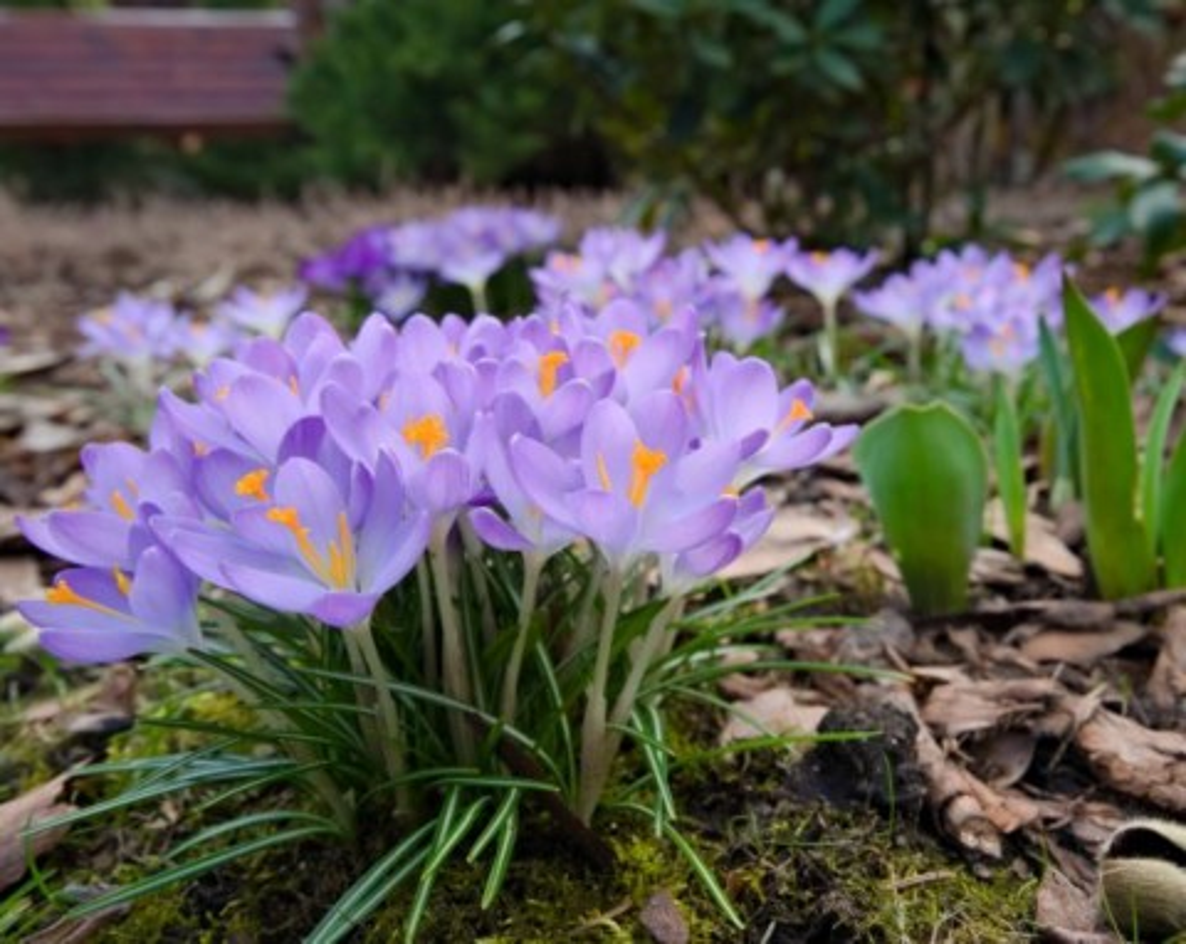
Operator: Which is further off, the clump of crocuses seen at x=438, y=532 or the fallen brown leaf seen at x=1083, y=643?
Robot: I think the fallen brown leaf.
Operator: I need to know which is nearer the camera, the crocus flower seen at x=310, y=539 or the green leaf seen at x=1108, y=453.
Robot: The crocus flower is nearer.
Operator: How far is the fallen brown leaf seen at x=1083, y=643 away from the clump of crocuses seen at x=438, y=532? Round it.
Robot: Roughly 19 centimeters.
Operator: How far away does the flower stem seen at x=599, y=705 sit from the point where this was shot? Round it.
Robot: I'd say 36 centimeters.
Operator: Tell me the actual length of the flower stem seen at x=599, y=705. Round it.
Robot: Roughly 5 centimeters at its longest.
